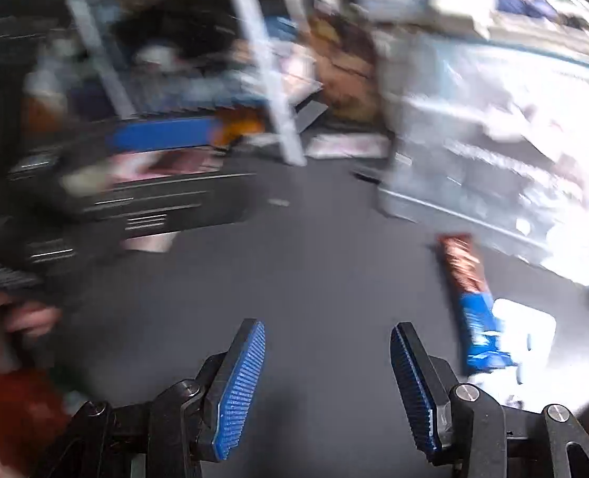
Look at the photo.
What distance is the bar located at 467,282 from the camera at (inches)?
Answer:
I'd estimate 7.9 in.
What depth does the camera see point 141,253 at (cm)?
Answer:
Somewhere near 35.3 cm.
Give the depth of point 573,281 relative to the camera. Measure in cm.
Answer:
18.3 cm from the camera.
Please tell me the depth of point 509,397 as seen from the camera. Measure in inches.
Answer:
Depth: 5.9 in.
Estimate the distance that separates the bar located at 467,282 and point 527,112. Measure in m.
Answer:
Roughly 0.155 m in a straight line.
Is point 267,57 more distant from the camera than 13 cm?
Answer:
yes
